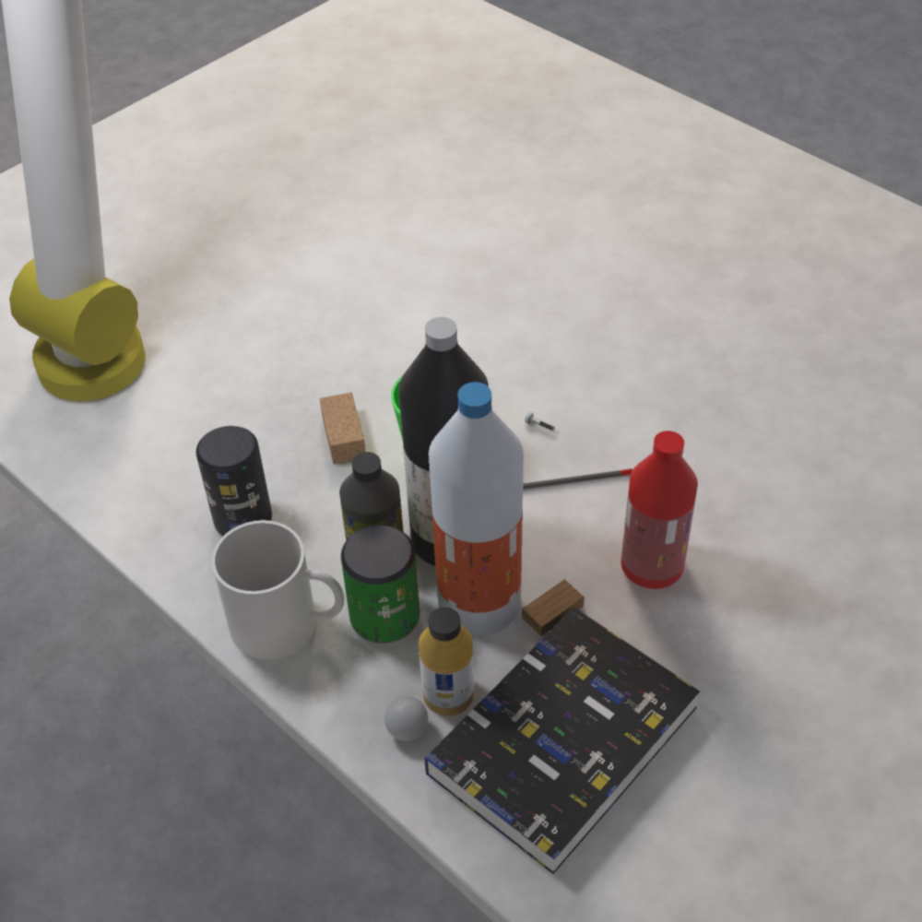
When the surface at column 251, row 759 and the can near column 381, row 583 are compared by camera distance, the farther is the surface at column 251, row 759.
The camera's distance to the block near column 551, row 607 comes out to 139cm.
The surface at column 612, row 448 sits 156cm from the camera.
